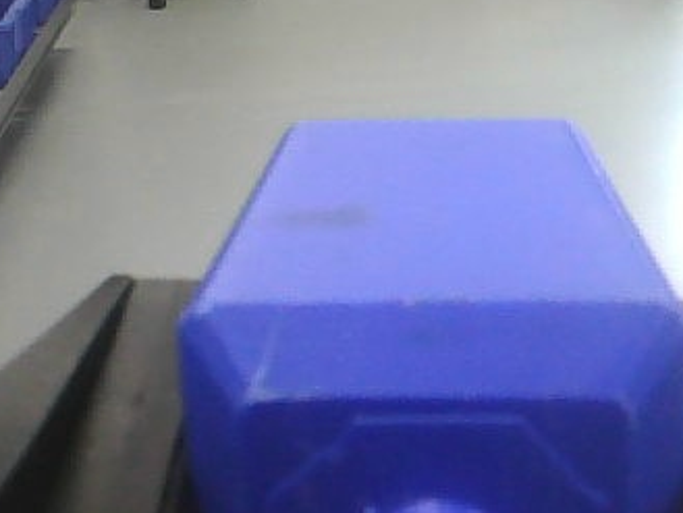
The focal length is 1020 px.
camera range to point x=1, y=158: 247.6 centimetres
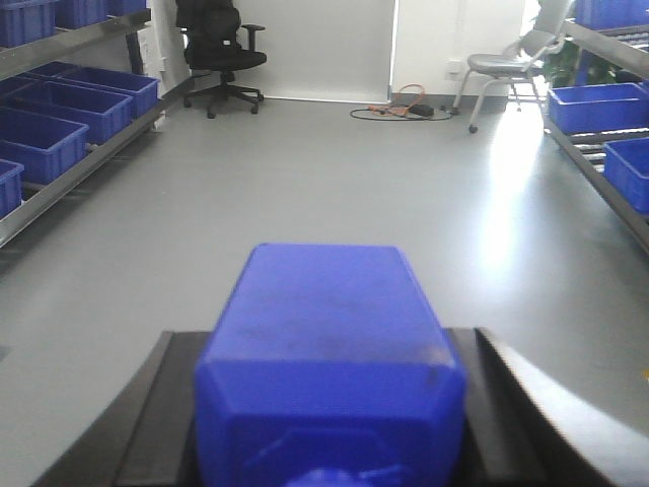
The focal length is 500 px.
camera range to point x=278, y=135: 344.8 centimetres
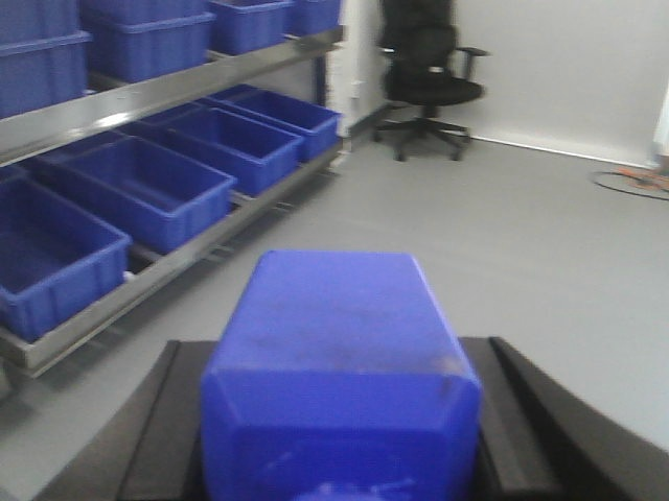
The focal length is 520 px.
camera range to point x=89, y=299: 141.7 centimetres
